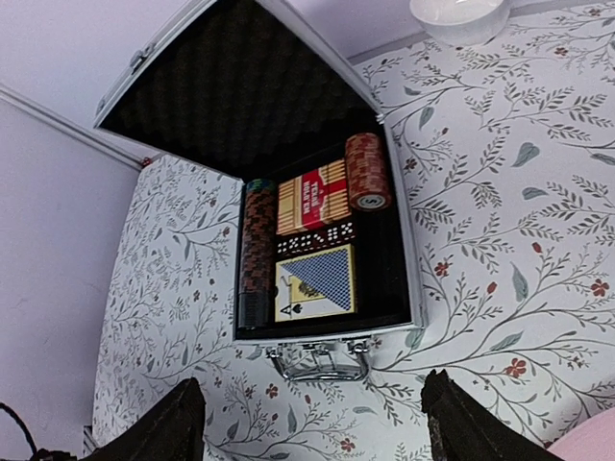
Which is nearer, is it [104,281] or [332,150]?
[332,150]

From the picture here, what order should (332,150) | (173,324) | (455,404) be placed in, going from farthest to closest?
(173,324)
(332,150)
(455,404)

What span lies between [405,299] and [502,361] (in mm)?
95

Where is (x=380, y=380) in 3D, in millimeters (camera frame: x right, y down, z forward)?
(62, 134, 263)

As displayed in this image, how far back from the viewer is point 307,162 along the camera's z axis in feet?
1.194

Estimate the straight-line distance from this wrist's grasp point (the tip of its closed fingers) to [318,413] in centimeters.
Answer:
22.9

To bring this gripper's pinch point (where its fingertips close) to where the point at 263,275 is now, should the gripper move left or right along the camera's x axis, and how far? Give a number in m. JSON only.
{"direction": "left", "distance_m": 0.049}

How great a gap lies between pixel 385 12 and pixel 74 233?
81.6 cm

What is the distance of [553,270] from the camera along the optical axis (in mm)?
206

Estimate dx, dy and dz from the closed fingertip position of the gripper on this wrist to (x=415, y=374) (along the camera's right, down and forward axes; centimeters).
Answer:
(8.8, 7.0, 15.3)

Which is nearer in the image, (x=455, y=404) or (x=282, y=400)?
(x=455, y=404)

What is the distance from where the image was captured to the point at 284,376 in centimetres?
30.9

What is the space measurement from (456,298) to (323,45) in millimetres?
226

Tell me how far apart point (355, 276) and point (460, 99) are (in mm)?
217

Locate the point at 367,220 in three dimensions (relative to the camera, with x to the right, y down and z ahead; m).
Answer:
(0.057, -0.008, 0.316)

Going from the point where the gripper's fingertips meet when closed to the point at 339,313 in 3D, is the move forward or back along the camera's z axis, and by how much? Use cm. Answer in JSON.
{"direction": "forward", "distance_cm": 18.9}

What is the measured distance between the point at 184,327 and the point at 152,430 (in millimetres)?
427

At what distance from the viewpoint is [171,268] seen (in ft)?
1.721

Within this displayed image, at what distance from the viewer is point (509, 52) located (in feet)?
0.924

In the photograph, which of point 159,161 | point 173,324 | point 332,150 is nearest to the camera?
point 332,150

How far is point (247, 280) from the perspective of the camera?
33.7 centimetres

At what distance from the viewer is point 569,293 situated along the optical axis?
19.3 centimetres

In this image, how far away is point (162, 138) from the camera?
0.313 m

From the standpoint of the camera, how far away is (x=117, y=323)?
0.602 m

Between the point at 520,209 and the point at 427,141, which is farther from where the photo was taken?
the point at 427,141

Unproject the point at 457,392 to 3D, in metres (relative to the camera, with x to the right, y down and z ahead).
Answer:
(0.040, 0.045, 0.075)

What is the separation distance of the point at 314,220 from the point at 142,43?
1.383 ft
